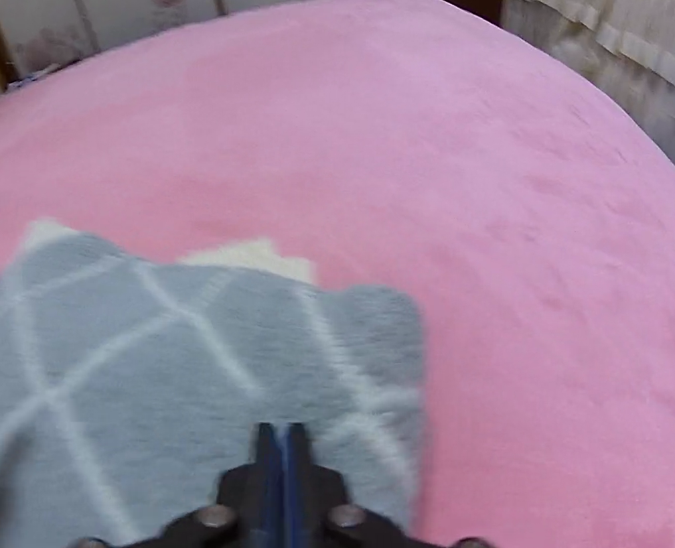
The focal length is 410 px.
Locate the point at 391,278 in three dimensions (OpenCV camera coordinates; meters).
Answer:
(0.030, 0.002, 0.224)

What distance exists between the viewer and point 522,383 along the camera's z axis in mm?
173

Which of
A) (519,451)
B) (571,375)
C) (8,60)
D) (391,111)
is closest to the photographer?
(519,451)

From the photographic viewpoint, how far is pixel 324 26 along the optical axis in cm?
73.4

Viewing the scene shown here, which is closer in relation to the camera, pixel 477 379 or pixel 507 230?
pixel 477 379

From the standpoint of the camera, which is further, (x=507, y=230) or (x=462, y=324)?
(x=507, y=230)

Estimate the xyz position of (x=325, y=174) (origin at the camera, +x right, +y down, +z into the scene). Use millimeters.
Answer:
(-8, -76, 306)

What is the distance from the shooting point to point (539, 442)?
153 millimetres

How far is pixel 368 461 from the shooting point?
4.71 inches

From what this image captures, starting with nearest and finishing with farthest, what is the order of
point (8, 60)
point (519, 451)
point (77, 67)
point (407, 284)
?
point (519, 451) < point (407, 284) < point (77, 67) < point (8, 60)

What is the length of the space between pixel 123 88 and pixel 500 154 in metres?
0.693

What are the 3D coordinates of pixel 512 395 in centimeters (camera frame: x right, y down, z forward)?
(8.2, 5.3, 17.0)

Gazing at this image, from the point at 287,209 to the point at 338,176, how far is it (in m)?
0.050

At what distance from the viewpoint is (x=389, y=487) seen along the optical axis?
0.369ft

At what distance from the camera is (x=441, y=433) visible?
0.162 metres

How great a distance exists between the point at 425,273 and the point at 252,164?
0.609ft

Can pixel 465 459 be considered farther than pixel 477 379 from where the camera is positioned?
No

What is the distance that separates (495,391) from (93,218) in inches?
13.32

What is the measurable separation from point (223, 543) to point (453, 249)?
0.673 feet

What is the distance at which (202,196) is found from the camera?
1.010ft

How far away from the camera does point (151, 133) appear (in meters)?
0.431

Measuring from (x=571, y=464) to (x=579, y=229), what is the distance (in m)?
0.160

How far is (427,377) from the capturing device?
181 mm
